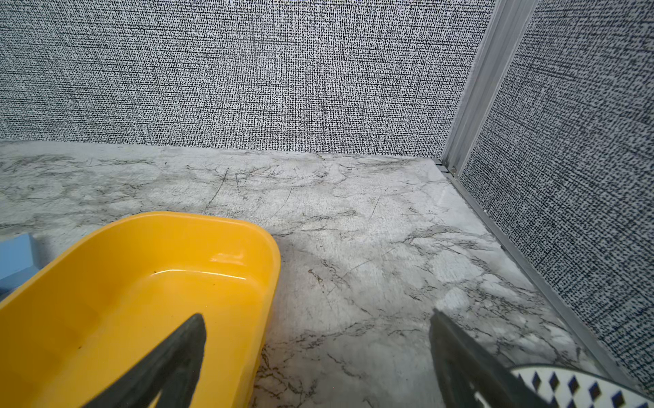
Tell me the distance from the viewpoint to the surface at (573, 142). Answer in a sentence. As far as I can tell, the surface at (573, 142) is 0.284 m from the camera.
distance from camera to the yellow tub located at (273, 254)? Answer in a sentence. The picture puts the yellow tub located at (273, 254) at a depth of 0.182 m.
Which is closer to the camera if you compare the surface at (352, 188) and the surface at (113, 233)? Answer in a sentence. Between the surface at (352, 188) and the surface at (113, 233), the one that comes first in depth is the surface at (113, 233).
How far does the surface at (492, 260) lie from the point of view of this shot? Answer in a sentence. The surface at (492, 260) appears at a camera distance of 0.269 m.
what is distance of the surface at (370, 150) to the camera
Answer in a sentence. Measured from the camera, the surface at (370, 150) is 0.458 m away.
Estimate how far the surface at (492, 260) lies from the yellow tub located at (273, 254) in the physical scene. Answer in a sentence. The surface at (492, 260) lies at a distance from the yellow tub located at (273, 254) of about 0.258 m.
